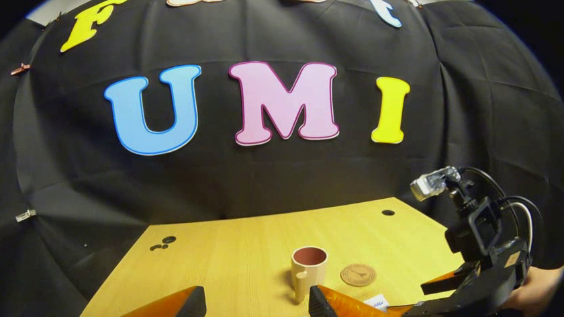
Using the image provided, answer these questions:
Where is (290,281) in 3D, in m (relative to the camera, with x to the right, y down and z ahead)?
(0.027, 0.320, 0.421)

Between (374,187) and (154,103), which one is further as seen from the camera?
(374,187)

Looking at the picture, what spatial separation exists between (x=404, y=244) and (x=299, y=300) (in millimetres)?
389

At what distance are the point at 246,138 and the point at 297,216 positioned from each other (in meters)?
0.371

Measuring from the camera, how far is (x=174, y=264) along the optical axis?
0.474 metres

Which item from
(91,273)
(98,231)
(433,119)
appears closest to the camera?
(91,273)

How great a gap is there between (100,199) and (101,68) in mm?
570

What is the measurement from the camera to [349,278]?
0.417 meters

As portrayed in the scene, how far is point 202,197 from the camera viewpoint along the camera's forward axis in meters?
0.715

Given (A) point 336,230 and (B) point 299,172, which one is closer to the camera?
(A) point 336,230

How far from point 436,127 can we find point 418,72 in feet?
0.951

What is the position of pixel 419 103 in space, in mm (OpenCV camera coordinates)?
(587, -296, 761)

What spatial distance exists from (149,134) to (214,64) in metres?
0.331

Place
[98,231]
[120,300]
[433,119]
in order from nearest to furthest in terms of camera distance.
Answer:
[120,300], [98,231], [433,119]

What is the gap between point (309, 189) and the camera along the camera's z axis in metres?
0.775

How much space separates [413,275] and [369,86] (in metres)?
0.698

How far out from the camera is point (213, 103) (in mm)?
640

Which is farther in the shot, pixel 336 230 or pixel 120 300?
pixel 336 230

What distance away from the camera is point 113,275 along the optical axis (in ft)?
1.258

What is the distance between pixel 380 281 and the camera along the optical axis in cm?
39.2

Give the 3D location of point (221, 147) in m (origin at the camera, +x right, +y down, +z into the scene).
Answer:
(-0.194, -0.045, 0.682)

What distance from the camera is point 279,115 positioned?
2.254 feet

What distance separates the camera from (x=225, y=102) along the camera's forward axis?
647 millimetres
